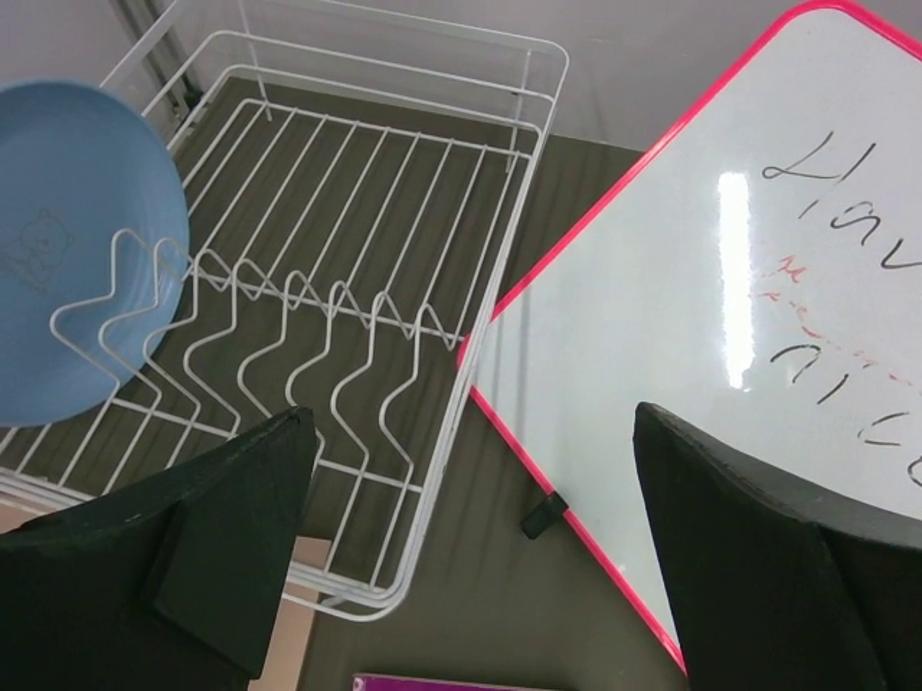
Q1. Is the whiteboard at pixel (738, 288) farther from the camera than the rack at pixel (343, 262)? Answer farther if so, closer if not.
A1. closer

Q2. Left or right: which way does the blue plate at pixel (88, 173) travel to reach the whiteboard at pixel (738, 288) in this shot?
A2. right

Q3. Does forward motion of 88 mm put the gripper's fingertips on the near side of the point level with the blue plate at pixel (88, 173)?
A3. yep

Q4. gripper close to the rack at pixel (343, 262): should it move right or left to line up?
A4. left

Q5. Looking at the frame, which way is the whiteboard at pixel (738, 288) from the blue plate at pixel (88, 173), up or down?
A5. down

